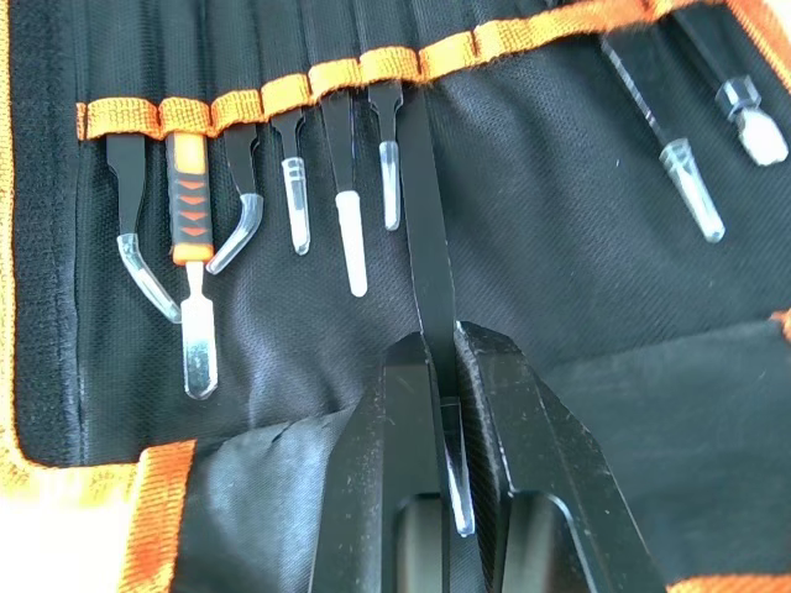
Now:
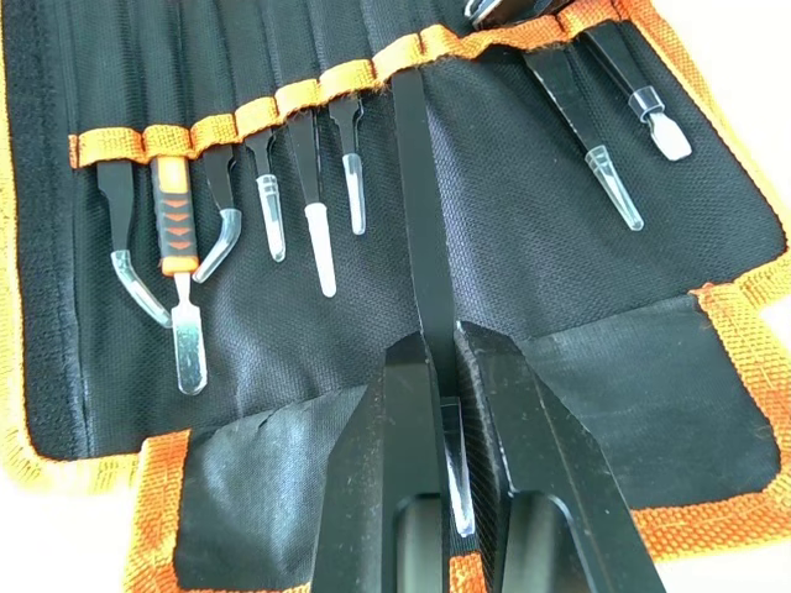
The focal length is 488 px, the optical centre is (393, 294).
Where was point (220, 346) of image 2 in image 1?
[232, 347]
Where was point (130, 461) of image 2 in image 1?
[127, 472]
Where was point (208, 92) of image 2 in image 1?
[232, 65]
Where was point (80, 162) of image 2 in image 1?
[88, 134]
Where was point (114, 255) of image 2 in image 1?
[120, 239]
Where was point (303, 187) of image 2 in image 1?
[335, 174]
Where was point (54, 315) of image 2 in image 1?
[51, 304]
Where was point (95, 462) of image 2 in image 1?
[89, 471]
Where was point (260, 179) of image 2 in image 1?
[285, 163]
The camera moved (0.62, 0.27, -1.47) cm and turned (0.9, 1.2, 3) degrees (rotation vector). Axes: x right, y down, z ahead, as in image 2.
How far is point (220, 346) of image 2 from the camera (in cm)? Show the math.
Same point in image 1: (232, 347)
Lens distortion: small
With the camera's turn undone = (232, 347) rotated by (-0.9, -1.2, -3) degrees = (223, 364)
Disparity in y = 364 - 346 = 18 px
Pixels from centre = 364 - 294 = 70 px
Depth = (focal length × move down - pixels from centre × move ahead) / disparity = (488 × 0.27 - 70 × (-1.47)) / 18 = (131.76 - (-102.9)) / 18 = 234.66 / 18 = 13.0 cm
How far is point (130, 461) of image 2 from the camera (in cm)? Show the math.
Same point in image 1: (127, 472)
Lens distortion: small
With the camera's turn undone = (127, 472) rotated by (-0.9, -1.2, -3) degrees = (122, 497)
Disparity in y = 497 - 461 = 36 px
Pixels from centre = 497 - 294 = 203 px
Depth = (focal length × move down - pixels from centre × move ahead) / disparity = (488 × 0.27 - 203 × (-1.47)) / 36 = (131.76 - (-298.41)) / 36 = 430.17 / 36 = 11.9 cm
